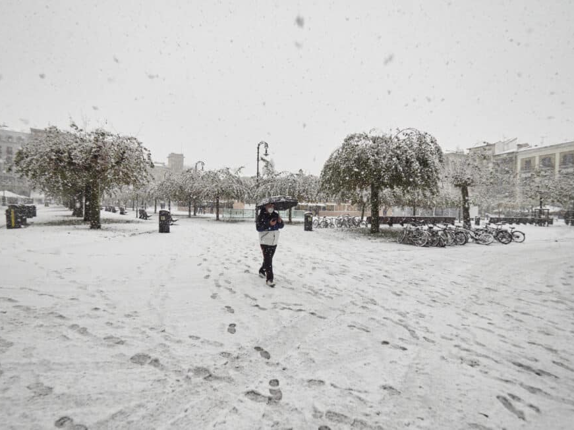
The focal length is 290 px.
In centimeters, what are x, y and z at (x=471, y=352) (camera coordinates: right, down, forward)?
(215, 161, 341)

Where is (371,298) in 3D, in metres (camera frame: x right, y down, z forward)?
(1.54, 1.53, 5.31)

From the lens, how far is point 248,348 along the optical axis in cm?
325

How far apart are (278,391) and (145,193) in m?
46.1

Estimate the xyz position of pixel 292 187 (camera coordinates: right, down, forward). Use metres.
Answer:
(0.53, -2.48, 25.98)

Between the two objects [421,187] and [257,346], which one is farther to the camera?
[421,187]

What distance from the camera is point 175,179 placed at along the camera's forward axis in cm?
3182

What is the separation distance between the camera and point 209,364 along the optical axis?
9.43 ft

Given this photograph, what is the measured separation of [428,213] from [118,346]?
57.7 meters

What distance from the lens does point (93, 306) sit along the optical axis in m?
4.25

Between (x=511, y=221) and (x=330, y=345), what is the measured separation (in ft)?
117

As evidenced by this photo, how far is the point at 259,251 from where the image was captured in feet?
32.6

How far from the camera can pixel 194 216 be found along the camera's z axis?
35738 mm

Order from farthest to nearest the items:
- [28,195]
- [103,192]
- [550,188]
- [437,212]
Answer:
1. [28,195]
2. [437,212]
3. [550,188]
4. [103,192]

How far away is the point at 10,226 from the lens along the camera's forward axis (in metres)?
13.7

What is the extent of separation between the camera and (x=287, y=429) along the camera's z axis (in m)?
2.06

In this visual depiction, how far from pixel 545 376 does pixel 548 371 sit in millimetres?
189

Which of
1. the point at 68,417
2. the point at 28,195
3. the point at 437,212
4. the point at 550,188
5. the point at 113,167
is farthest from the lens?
the point at 28,195

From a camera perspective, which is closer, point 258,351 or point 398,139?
point 258,351

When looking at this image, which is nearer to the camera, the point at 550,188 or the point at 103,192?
the point at 103,192

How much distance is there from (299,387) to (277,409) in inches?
14.2

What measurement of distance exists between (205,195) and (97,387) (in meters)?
26.7

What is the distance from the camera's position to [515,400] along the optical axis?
257cm
